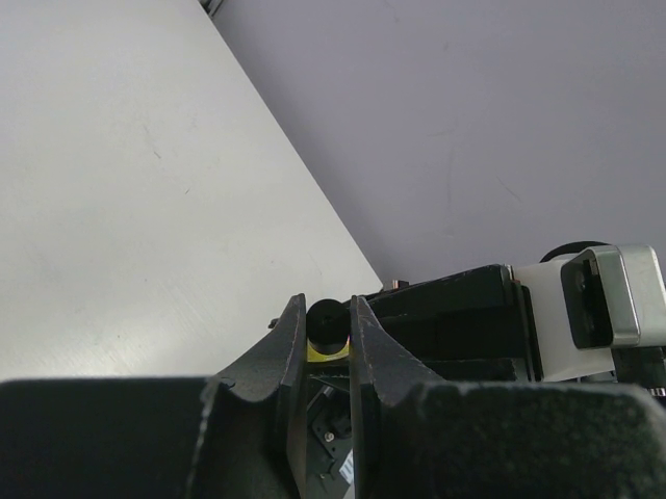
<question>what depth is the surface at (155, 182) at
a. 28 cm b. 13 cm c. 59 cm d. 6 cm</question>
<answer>c.</answer>
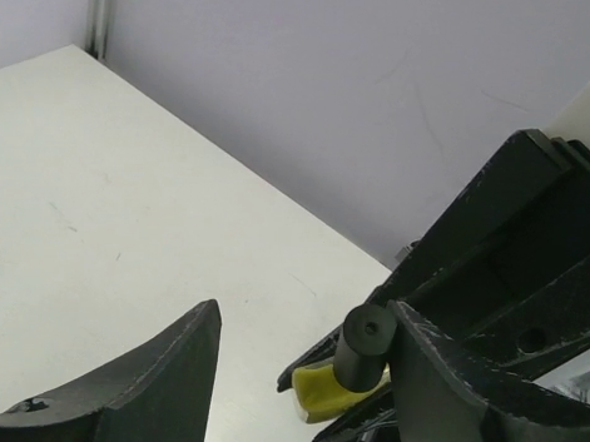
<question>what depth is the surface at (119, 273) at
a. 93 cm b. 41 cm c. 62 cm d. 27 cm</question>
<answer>c.</answer>
